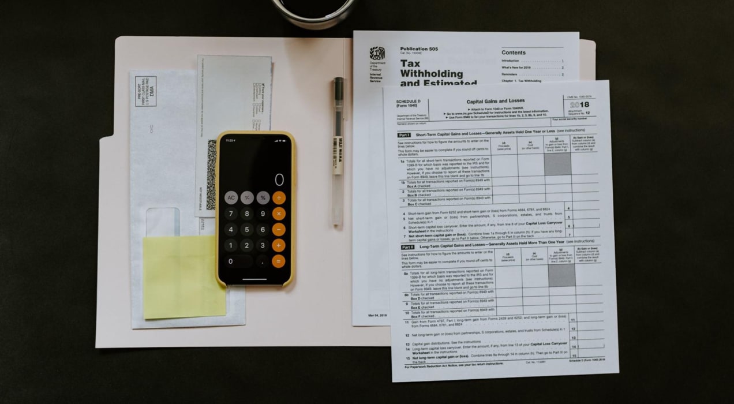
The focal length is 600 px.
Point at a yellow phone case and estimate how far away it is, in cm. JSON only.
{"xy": [291, 197], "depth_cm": 56.2}
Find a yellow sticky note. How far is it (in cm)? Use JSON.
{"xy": [180, 278], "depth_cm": 56.3}
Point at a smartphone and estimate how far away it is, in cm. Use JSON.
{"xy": [255, 208], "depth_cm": 56.1}
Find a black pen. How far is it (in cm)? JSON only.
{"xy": [339, 155], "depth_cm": 56.3}
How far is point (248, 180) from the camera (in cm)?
56.2
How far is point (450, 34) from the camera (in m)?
0.569
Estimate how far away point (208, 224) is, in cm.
56.6
